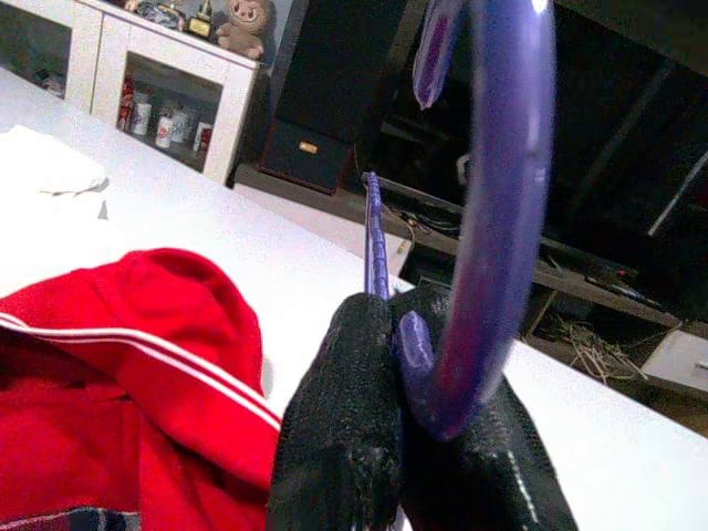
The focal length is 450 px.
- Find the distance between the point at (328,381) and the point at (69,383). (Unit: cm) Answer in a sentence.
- Between the point at (328,381) and the point at (69,383), the distance is 23 cm.
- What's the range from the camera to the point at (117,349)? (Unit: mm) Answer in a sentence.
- Relative to the camera, the point at (117,349) sits at a depth of 208 mm.
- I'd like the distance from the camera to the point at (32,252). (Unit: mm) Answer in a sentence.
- Measured from the camera, the point at (32,252) is 336 mm away.
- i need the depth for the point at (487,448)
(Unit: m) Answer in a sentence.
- The distance between the lens and the point at (487,448) is 0.06 m.
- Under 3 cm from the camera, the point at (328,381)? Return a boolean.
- False
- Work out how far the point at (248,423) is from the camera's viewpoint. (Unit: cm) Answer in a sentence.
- In this image, the depth of the point at (248,423) is roughly 21 cm.
